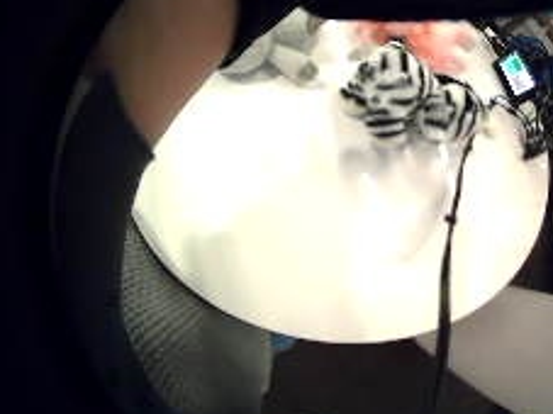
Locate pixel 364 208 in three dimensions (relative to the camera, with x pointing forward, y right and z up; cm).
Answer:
(17.8, 8.3, -0.2)

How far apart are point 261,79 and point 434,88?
185mm

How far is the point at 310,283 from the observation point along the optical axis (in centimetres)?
17.2

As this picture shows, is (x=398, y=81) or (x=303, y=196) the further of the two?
(x=303, y=196)

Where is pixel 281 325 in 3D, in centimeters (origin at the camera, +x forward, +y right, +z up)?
(16.7, -0.5, -10.6)

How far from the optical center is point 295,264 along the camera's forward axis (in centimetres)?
17.6

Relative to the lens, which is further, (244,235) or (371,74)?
(244,235)

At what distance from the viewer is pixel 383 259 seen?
6.64 inches

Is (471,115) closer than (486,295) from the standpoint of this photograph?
Yes

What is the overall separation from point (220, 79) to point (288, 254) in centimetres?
20.9

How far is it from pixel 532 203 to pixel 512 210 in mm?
106

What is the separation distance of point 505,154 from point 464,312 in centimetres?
30.9

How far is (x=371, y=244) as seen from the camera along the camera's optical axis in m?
0.17

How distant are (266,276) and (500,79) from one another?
640mm

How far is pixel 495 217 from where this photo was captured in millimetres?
167

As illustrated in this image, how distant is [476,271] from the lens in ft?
0.52

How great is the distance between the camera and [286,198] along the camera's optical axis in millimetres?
186

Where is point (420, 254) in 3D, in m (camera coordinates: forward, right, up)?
(0.165, 0.144, -0.054)

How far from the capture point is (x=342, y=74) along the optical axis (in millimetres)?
200

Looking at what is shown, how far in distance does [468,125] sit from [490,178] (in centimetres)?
17.2

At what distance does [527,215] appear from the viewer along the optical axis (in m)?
0.15
